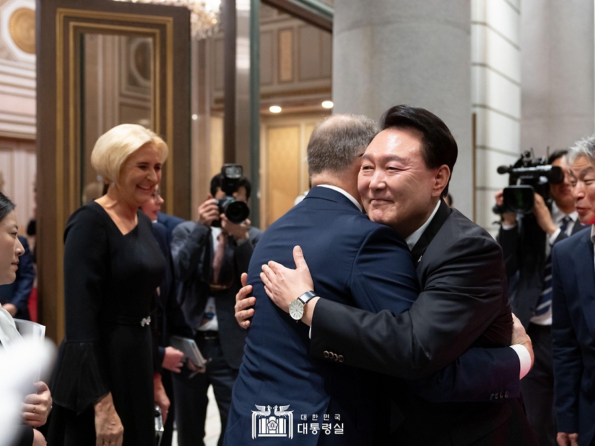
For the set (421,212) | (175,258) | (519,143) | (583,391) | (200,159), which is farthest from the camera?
(200,159)

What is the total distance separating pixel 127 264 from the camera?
225 centimetres

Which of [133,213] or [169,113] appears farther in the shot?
[169,113]

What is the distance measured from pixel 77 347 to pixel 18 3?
7.14 meters

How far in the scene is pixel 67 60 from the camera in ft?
12.9

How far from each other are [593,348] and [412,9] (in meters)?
2.25

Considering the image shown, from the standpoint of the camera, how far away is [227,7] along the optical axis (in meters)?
5.25

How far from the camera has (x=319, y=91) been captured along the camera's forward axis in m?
10.4

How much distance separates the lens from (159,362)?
2.65 meters

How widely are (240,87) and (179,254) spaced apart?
2430mm

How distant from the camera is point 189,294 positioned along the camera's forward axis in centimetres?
327

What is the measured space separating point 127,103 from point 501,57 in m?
4.08

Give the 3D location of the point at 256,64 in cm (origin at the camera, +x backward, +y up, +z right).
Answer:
(-532, 134, -35)

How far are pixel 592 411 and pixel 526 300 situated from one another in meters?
0.98

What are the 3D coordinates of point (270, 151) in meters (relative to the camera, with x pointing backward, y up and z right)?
(-12.49, 1.41, -0.53)

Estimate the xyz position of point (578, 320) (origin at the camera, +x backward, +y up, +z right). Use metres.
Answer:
(-2.30, -0.36, 1.03)

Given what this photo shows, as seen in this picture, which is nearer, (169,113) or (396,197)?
(396,197)

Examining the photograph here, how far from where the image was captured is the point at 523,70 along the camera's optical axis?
7.55 metres

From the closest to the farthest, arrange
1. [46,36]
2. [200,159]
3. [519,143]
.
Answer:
1. [46,36]
2. [519,143]
3. [200,159]

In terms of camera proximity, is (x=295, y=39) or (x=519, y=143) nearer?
(x=519, y=143)

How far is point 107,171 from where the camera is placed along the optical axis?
7.90 feet

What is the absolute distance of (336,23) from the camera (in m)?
3.98

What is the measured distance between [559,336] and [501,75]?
15.6ft
